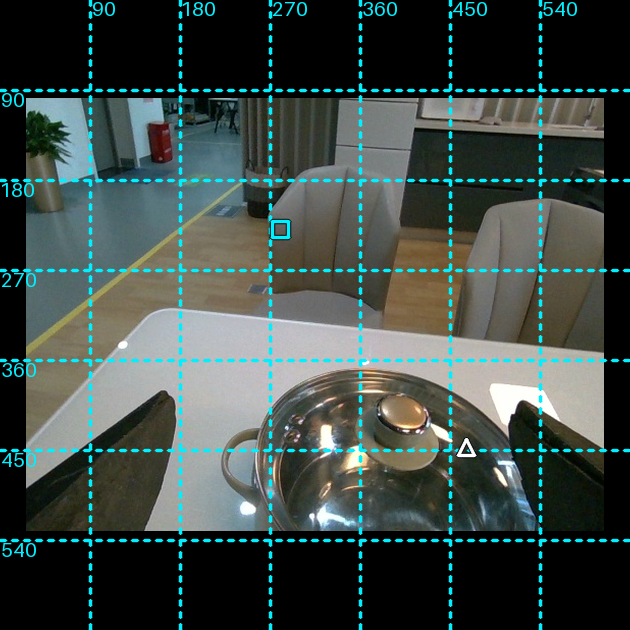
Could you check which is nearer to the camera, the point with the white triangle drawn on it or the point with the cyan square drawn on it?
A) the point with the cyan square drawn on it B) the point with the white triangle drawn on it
B) the point with the white triangle drawn on it

